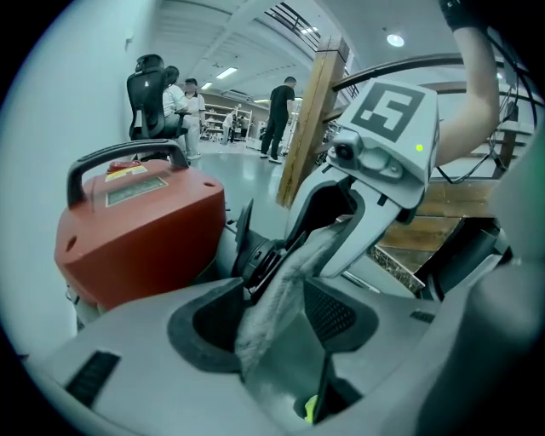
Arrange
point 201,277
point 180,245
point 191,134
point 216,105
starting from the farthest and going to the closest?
point 216,105 > point 191,134 > point 201,277 > point 180,245

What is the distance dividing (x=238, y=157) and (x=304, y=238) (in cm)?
239.6

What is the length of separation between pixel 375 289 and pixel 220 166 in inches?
75.35

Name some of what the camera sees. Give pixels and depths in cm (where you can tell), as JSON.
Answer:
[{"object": "black office chair", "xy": [147, 86]}, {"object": "pale wooden post", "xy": [311, 119], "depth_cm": 65.9}]

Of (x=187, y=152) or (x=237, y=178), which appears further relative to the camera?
(x=187, y=152)

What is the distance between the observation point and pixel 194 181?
0.115m

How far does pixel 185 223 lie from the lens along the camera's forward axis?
79 mm

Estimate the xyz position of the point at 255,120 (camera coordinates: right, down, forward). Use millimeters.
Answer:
(-740, -3958, 4546)

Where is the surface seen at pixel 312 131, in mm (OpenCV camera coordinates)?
(242, -518, 681)

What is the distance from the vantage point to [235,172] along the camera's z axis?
4.849 ft

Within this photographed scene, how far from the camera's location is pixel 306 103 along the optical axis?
24.85 inches

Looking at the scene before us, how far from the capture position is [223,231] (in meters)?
0.126

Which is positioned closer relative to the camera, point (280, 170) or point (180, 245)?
point (180, 245)

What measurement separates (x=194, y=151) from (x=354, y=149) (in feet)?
6.815

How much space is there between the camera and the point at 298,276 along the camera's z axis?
109 millimetres

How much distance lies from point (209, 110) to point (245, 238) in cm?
640.6

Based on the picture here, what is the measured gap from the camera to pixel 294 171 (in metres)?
0.861

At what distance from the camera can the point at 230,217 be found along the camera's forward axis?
143 millimetres
